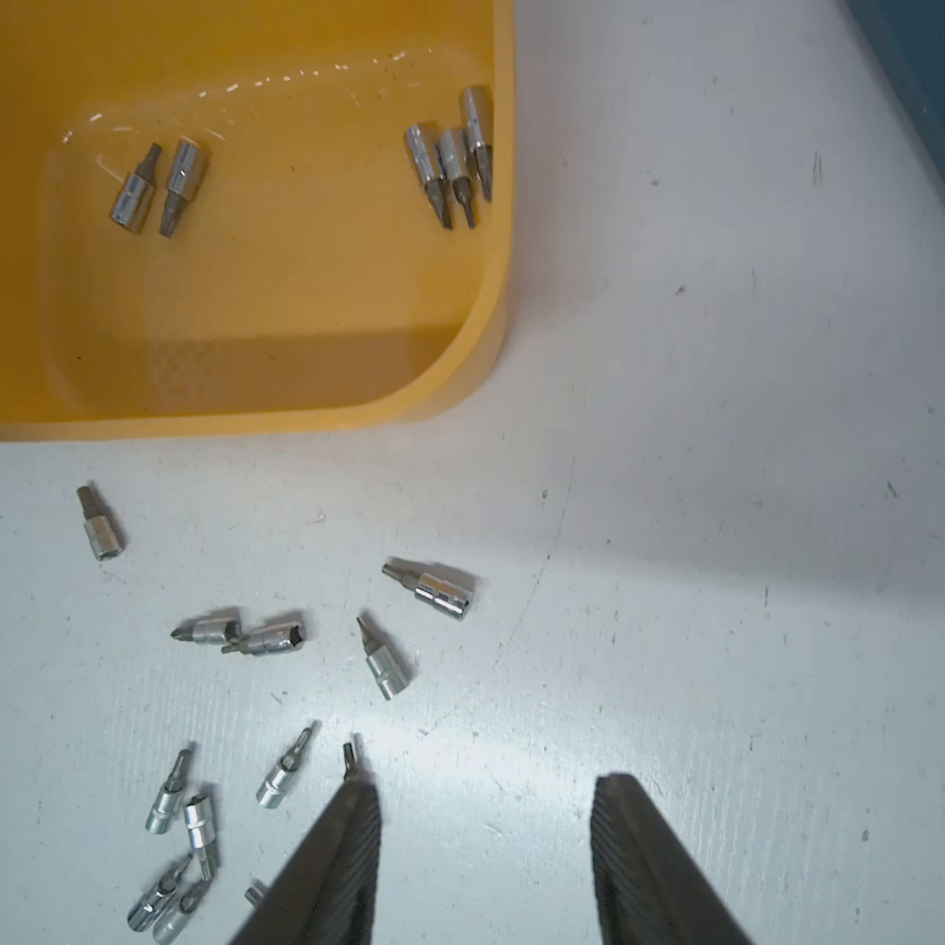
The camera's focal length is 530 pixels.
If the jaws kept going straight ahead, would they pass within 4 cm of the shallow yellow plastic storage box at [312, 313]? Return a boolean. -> False
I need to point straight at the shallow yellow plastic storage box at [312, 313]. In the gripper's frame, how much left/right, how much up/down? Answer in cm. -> Left 5.7 cm, up 5.0 cm.
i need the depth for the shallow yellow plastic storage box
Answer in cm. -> 22.1 cm.
